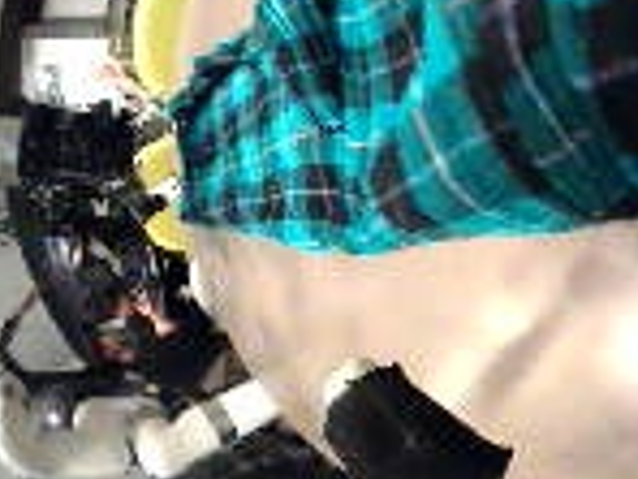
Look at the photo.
Input: I need to know: is point (364, 2) nearer the camera than point (609, 269) is? Return a boolean.
Output: false
Input: Under 30 centimeters from the camera, point (502, 321)? Return a boolean.
Output: true
Input: How much farther than point (282, 230) is point (230, 412) from the camera, in cm? Leave out the unit.
Output: 34.5
Input: What's farther from the viewpoint: point (523, 412) or point (411, 174)?
Output: point (523, 412)
